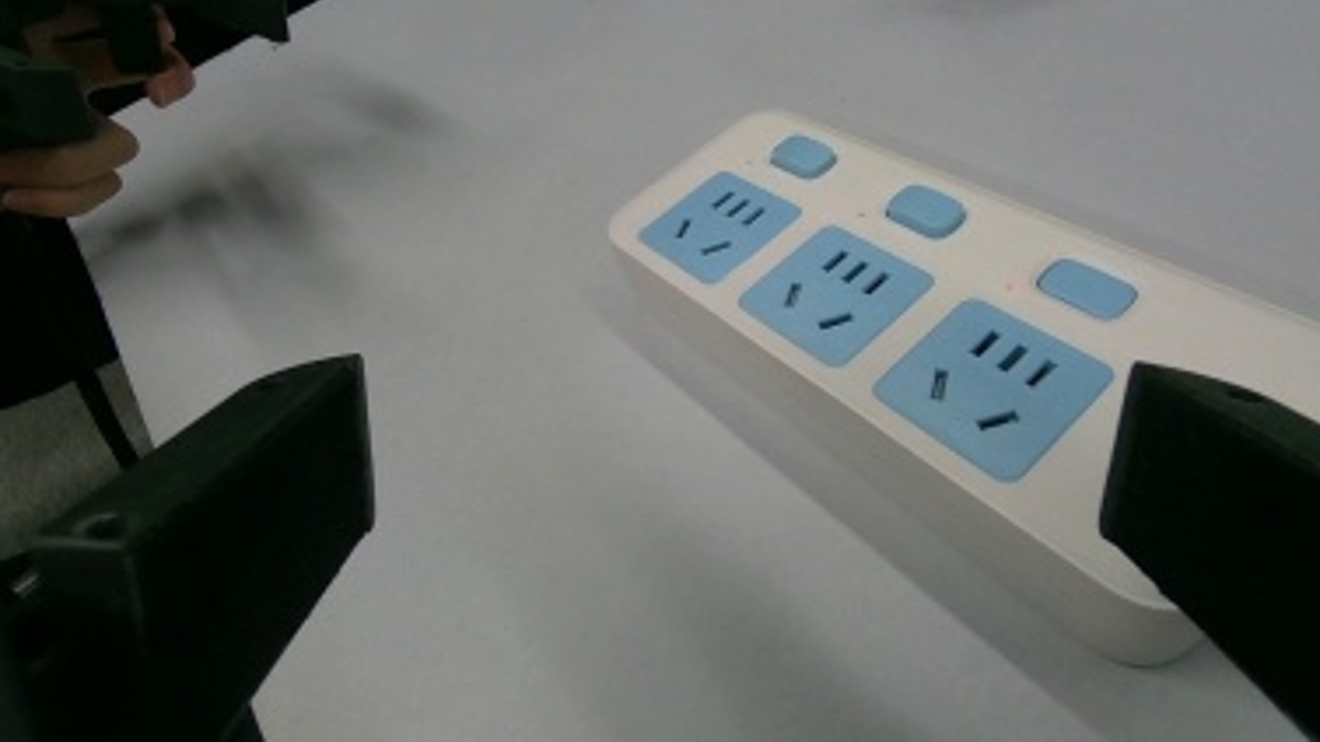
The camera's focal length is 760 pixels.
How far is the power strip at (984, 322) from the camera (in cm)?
17.4
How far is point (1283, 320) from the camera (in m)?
0.144
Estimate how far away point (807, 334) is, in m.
0.174
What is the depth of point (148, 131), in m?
0.461
